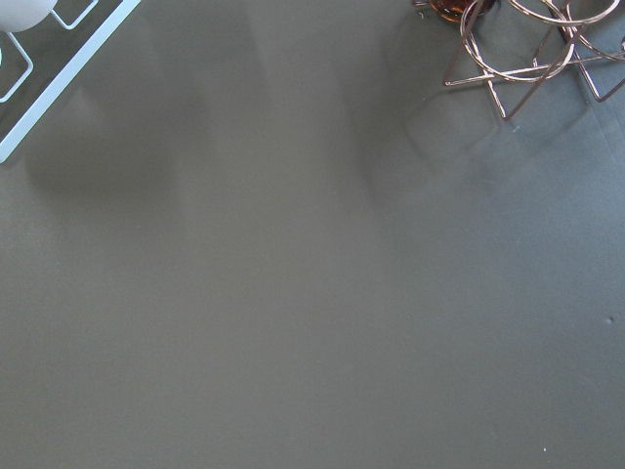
distance from camera to the point at x=463, y=401:
0.322m
the point at x=521, y=226 camera range:
0.363m
the point at x=224, y=373 z distance from camera:
0.322m
the point at x=28, y=303 camera depth:
0.332m
camera range to the point at x=306, y=401:
0.318m
the point at x=89, y=174 z distance from camera:
0.363m
the point at x=168, y=359 distance from viewpoint:
0.324m
